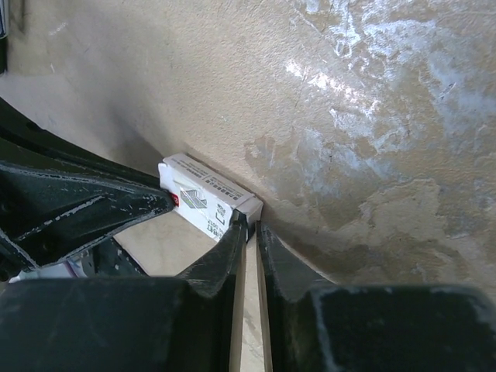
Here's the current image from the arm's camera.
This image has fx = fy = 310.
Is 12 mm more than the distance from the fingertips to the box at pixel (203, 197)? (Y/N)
N

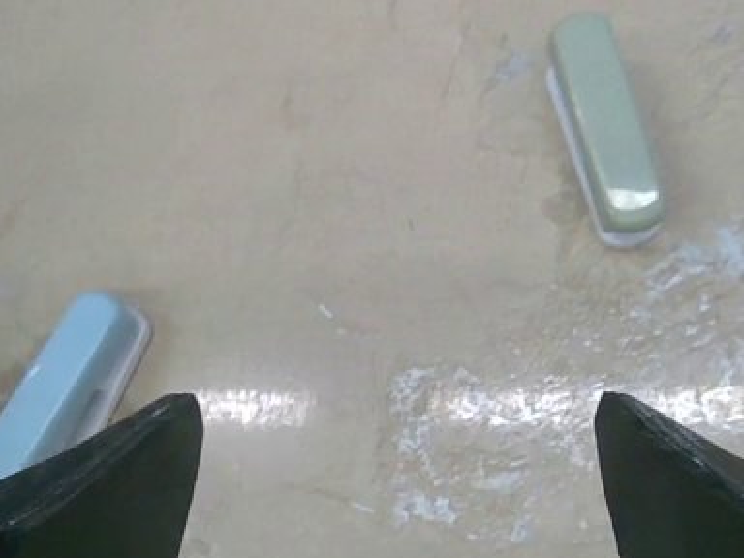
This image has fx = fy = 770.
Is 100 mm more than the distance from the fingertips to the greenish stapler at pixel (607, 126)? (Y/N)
N

